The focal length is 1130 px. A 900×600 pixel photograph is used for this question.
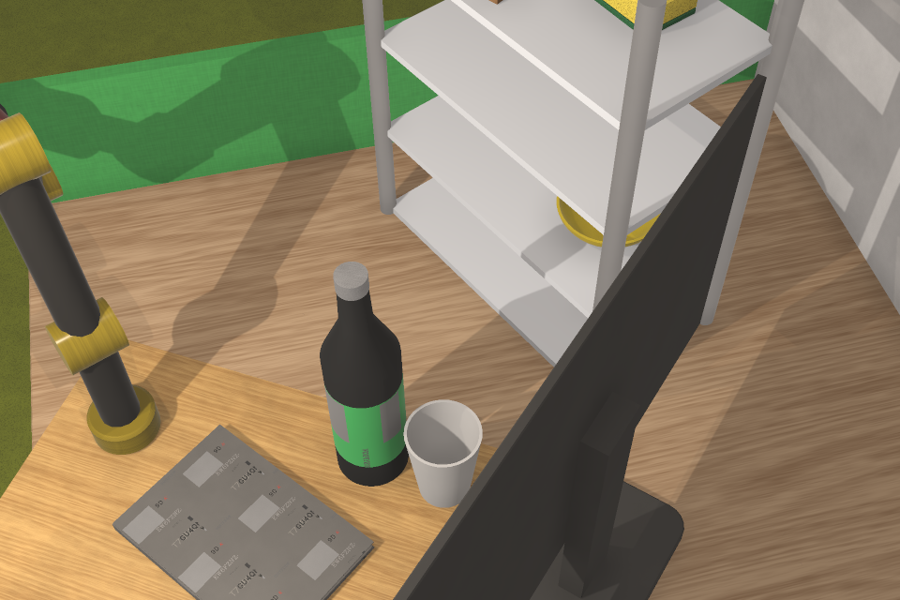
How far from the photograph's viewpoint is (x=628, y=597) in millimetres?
1093

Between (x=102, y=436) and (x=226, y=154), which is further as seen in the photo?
(x=226, y=154)

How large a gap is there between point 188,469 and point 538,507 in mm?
465

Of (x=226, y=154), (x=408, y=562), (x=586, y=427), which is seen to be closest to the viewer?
(x=586, y=427)

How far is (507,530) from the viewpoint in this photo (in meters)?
0.803

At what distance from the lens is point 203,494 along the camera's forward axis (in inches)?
45.79

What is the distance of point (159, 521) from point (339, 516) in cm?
18.1

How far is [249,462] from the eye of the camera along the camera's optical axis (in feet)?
3.890

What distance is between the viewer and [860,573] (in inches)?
43.98

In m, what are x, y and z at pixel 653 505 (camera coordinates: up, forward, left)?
(-0.209, 1.153, -0.207)

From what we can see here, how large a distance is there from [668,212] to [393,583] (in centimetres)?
49.3

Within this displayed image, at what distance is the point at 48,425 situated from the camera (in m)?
1.232

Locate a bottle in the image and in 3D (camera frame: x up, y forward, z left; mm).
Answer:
(364, 384), at (-77, 1034, 78)

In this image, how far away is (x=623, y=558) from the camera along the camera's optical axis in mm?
1118

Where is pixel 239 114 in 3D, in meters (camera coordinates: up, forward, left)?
(0.228, 1.398, 0.259)

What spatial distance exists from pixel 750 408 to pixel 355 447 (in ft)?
1.433

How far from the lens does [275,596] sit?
1.094 metres

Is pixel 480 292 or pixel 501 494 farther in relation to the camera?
pixel 480 292
